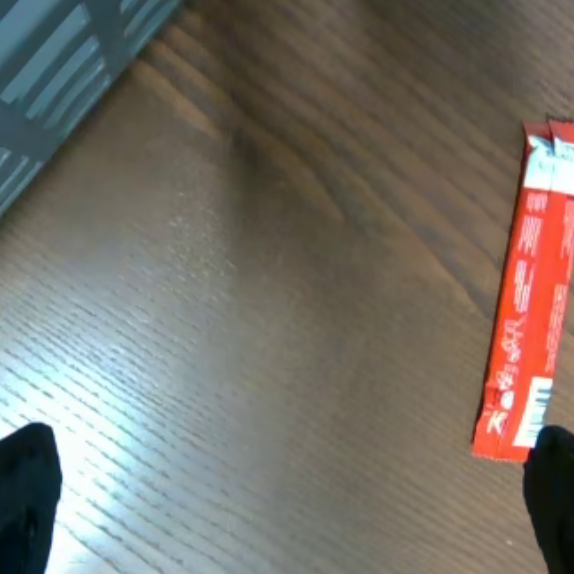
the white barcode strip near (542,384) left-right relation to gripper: right
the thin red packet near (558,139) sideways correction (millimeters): 124 right
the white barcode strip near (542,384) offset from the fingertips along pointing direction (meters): 0.136
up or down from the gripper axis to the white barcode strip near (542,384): down
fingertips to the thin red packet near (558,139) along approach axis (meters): 0.189
